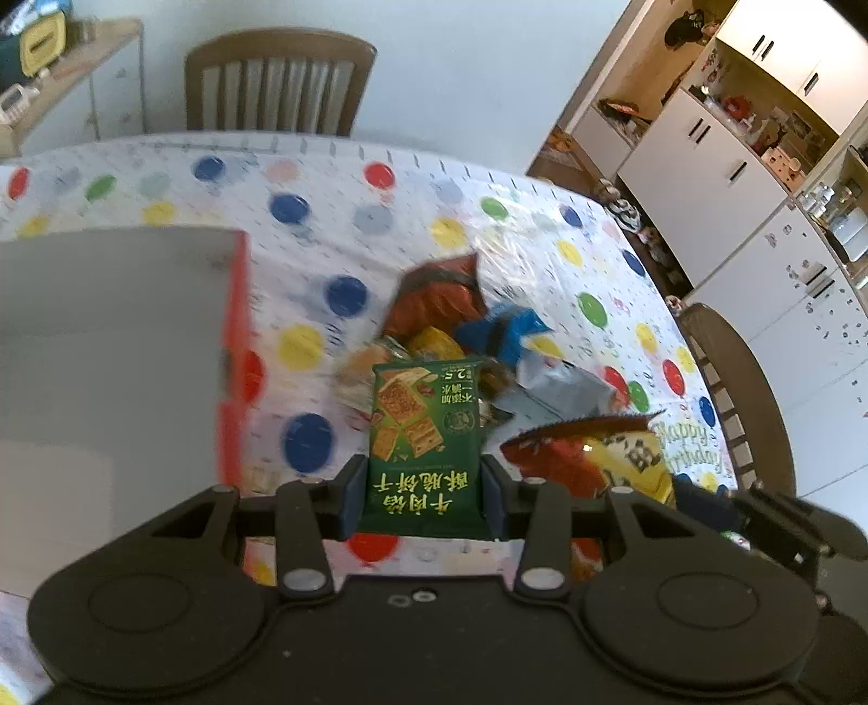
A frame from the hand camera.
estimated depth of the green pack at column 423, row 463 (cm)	12.2
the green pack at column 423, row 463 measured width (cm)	3.6
